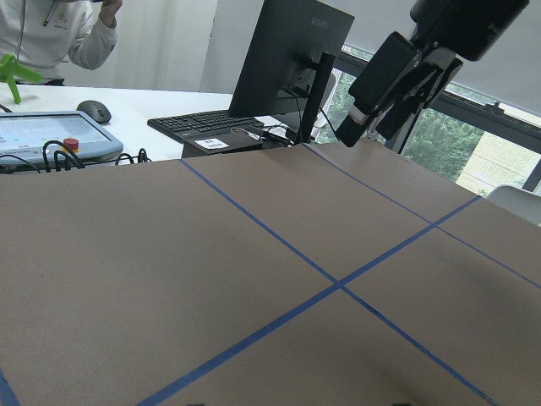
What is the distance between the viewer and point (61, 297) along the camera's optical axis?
401mm

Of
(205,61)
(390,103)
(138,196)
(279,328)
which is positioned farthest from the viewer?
(205,61)

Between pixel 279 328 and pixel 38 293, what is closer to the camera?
pixel 38 293

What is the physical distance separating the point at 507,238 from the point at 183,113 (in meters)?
1.015

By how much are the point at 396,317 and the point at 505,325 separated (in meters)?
0.199

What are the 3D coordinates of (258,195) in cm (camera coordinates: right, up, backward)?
(-2.3, 1.7, -73.0)

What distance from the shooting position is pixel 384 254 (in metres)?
0.679

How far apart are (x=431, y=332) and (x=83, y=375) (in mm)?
427

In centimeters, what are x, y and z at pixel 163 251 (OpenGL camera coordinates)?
(-13.9, -6.1, -51.0)

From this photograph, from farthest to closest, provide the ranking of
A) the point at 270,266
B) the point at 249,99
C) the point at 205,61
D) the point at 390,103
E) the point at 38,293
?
the point at 205,61 > the point at 249,99 > the point at 270,266 > the point at 38,293 > the point at 390,103

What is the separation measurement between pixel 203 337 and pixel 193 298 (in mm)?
58

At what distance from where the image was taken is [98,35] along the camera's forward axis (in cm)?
130.1

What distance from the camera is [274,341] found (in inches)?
17.16

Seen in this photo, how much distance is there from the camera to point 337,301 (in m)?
0.530

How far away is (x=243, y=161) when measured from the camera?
847 mm

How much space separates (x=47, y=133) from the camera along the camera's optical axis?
2.804 ft

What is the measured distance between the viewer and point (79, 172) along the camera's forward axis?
2.019 ft

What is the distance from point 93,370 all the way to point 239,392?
5.22 inches

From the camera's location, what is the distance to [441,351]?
0.504 meters

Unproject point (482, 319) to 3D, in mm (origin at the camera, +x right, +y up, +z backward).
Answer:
(322, -174, -595)

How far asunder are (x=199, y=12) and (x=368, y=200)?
71.95 inches

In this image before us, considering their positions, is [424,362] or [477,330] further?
[477,330]

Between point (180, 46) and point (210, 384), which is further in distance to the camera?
point (180, 46)
